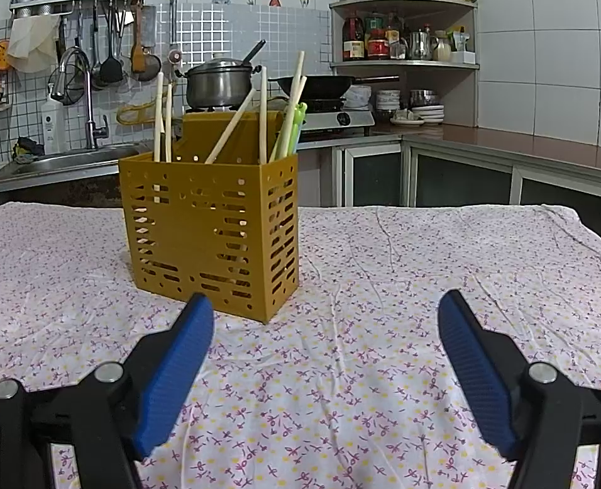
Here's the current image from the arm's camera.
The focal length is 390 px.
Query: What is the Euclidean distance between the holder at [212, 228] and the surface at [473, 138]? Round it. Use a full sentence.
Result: The actual distance between the holder at [212, 228] and the surface at [473, 138] is close to 130cm.
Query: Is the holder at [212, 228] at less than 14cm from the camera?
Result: no
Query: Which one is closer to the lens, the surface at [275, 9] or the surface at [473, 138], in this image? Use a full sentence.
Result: Depth-wise, of the surface at [275, 9] and the surface at [473, 138], the nearer is the surface at [473, 138].
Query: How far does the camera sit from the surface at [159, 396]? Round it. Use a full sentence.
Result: Measured from the camera, the surface at [159, 396] is 8cm away.
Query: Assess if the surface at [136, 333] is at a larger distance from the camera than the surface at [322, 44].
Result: no
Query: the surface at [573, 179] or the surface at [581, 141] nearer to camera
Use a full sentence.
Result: Depth-wise, of the surface at [573, 179] and the surface at [581, 141], the nearer is the surface at [573, 179].
